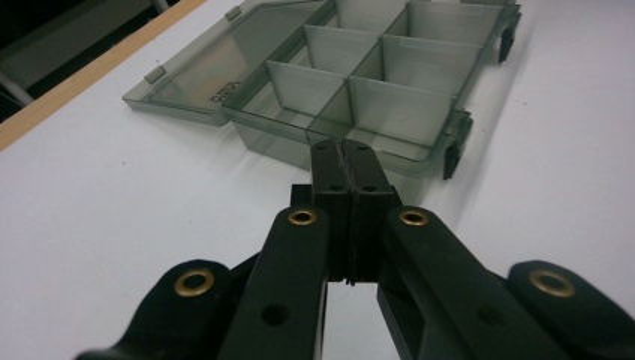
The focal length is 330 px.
pixel 33,309 z distance from camera (cm)	18.3
pixel 33,309 to pixel 391,143 dist (cm)	23.2
farther one between pixel 144,123 and pixel 342,171	pixel 144,123
pixel 381,26 distance to camera (cm)	26.5
depth reading for pixel 123,206 (cm)	22.2
lens-to-pixel 482,116 distance (cm)	21.3
pixel 391,143 distance from viewpoint (cm)	21.0
measured distance pixel 123,206 to pixel 144,123 (cm)	8.7
